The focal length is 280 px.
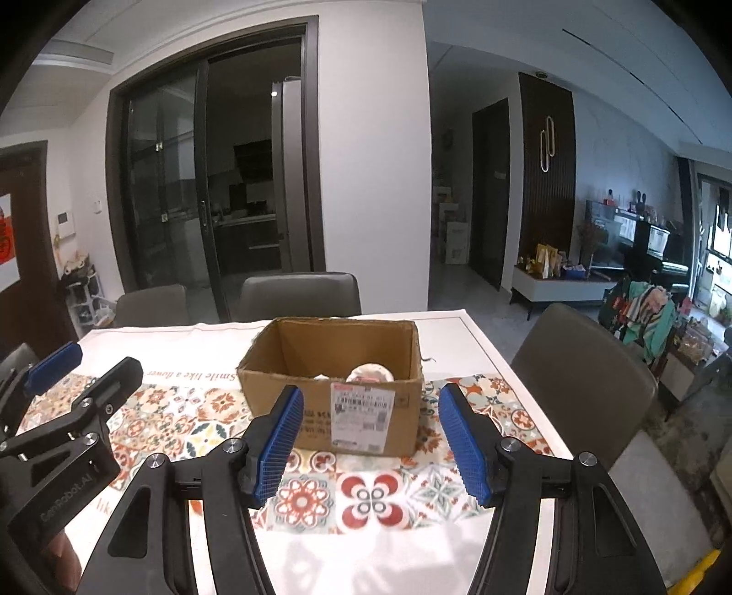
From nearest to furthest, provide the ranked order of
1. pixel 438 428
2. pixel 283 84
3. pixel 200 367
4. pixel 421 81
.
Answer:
pixel 438 428 → pixel 200 367 → pixel 421 81 → pixel 283 84

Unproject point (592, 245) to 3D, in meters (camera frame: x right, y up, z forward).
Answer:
(2.128, 0.670, 2.027)

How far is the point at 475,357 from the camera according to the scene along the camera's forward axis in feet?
1.90

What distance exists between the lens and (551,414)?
1.450ft

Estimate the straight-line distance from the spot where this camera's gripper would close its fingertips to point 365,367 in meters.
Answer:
0.30

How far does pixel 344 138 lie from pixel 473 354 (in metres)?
1.21

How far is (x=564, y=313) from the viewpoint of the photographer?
1.641 ft

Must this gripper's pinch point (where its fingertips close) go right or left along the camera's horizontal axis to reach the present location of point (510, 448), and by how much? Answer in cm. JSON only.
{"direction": "right", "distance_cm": 4.2}

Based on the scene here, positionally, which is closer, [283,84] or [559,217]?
[283,84]

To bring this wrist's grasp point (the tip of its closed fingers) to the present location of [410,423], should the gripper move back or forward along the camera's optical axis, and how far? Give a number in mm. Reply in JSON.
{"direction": "forward", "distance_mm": 197}

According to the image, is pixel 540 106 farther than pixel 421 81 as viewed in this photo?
Yes

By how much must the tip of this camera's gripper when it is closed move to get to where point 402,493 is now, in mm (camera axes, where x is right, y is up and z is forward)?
(41, -194, 183)

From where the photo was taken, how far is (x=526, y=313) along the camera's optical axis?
2304 mm

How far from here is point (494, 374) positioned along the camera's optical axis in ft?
1.71

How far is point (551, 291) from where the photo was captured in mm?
2036

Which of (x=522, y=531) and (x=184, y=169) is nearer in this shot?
(x=522, y=531)

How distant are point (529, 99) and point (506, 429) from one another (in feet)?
8.84

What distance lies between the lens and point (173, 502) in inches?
2.05

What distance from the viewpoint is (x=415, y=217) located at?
1.43 meters

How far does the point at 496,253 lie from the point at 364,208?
6.492 feet

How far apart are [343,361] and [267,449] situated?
388 millimetres

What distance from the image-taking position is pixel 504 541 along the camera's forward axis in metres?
0.04

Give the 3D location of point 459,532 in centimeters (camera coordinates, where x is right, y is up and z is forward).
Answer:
(10.6, -25.9, 25.1)

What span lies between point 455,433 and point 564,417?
0.48 metres

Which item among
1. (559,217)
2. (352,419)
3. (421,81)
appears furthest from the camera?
(559,217)

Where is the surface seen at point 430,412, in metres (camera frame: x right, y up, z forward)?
(0.101, -0.162, 0.444)

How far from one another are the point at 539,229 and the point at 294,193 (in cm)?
212.1
